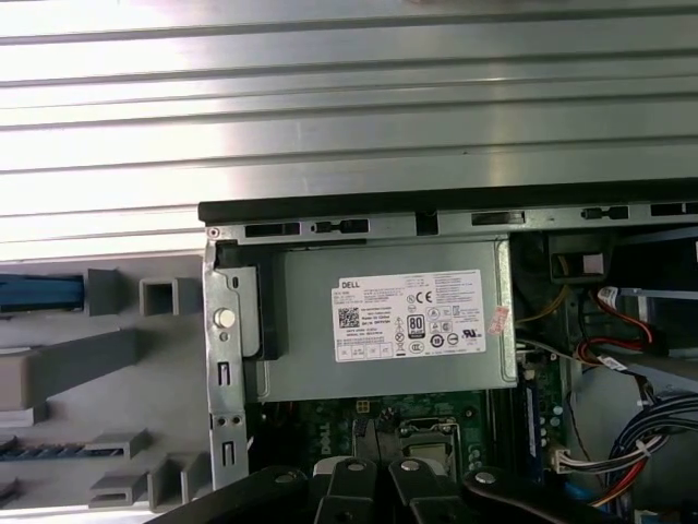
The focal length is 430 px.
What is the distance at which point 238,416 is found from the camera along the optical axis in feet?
0.673

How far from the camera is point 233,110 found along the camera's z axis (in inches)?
15.00

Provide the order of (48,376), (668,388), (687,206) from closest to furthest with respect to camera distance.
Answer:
(687,206), (48,376), (668,388)

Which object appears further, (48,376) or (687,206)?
(48,376)

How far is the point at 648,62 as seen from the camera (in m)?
0.387

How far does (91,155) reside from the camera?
1.241ft

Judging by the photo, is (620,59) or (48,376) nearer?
(48,376)

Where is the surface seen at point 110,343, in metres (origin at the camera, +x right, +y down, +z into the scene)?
(-0.183, 0.059, 0.328)

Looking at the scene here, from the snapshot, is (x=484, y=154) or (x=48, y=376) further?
(x=484, y=154)

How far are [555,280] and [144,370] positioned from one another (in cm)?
32.7

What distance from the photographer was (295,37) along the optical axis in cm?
38.3

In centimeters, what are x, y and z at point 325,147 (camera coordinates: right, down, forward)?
(-2.1, -10.5, 38.2)

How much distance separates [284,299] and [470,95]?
10.92 inches

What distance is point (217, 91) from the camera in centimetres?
38.1

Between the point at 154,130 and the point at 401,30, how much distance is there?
0.783 ft

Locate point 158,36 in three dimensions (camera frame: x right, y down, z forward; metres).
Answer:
(-0.170, -0.206, 0.381)

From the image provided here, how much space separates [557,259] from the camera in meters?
0.229

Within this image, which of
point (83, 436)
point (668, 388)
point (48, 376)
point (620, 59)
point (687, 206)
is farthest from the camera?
point (620, 59)

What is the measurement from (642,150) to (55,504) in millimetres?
598

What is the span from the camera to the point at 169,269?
37.1 cm

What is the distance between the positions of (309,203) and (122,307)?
0.806 ft

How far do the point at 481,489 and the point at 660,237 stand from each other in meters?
0.242

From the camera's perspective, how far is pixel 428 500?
0.300 feet
